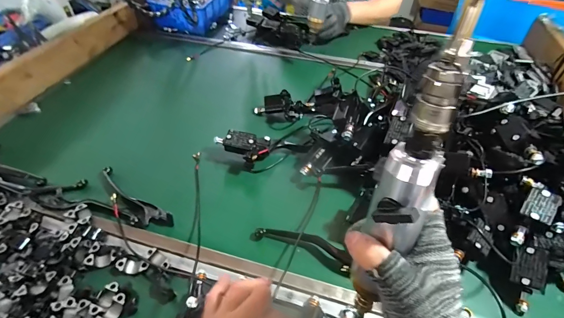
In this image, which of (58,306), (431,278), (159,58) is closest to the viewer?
(431,278)

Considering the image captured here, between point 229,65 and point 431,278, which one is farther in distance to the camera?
point 229,65

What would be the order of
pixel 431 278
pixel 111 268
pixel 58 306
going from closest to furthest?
pixel 431 278 → pixel 58 306 → pixel 111 268

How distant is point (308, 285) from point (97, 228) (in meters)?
0.337

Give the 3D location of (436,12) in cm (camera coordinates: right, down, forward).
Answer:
(116.8, -110.7, 227.6)

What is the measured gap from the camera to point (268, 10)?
3.285ft

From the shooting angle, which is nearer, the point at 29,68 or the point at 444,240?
the point at 444,240

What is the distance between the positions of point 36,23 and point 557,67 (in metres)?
1.454

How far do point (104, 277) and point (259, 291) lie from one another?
0.264m

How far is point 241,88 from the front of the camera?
75.9 cm

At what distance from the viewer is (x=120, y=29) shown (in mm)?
920

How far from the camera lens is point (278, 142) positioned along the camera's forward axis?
589 mm

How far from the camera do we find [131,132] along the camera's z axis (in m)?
0.640

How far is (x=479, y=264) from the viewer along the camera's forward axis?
445 millimetres

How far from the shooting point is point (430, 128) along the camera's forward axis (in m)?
0.175

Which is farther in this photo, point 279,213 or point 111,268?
point 279,213

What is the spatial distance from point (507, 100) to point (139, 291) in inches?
25.04

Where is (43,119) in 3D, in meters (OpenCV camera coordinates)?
(-0.520, -0.086, 0.655)

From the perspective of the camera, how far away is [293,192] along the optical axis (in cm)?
54.3

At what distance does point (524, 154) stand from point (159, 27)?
99.8cm

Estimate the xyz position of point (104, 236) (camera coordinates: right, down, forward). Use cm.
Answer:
(-27.7, 12.1, 46.7)

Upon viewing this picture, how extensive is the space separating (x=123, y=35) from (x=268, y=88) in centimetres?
53.7

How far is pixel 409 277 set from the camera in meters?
0.200
